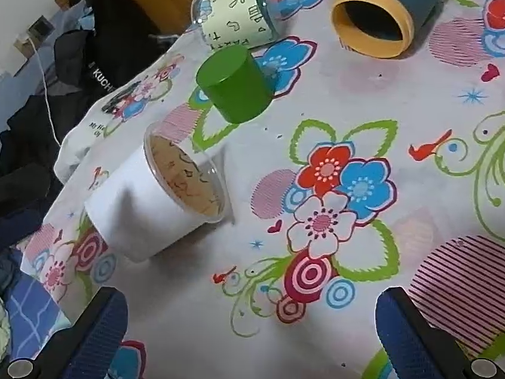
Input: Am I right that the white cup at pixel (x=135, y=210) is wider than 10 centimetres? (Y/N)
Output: N
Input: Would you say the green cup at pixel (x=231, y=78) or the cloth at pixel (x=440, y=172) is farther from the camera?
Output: Looks like the green cup.
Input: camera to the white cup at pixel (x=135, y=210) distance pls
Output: Estimated at 22 centimetres.
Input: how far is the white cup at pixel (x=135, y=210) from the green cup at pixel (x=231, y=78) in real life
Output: Close to 13 centimetres.
